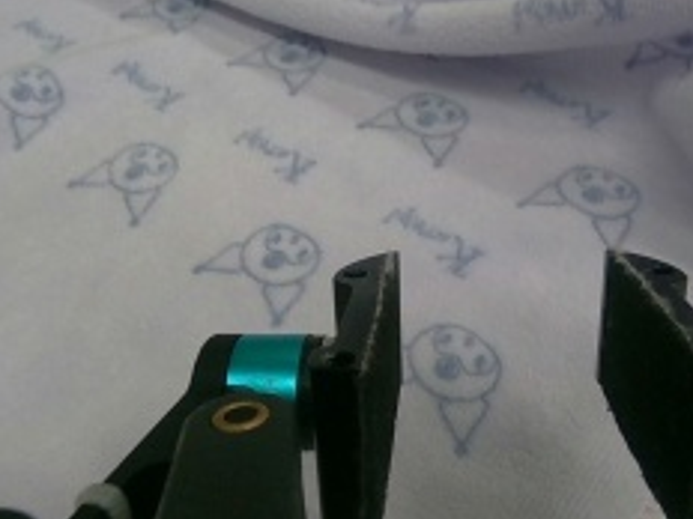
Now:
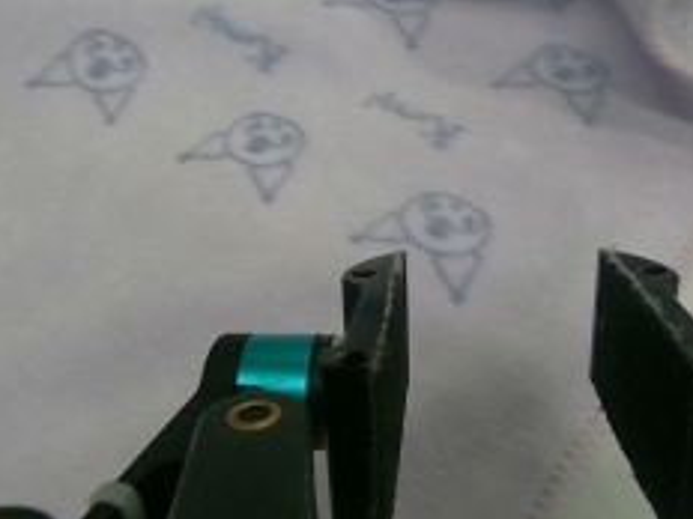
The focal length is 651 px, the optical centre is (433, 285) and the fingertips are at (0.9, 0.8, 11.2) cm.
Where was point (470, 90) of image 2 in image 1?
[494, 208]
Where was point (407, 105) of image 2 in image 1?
[428, 223]
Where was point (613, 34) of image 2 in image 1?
[653, 156]
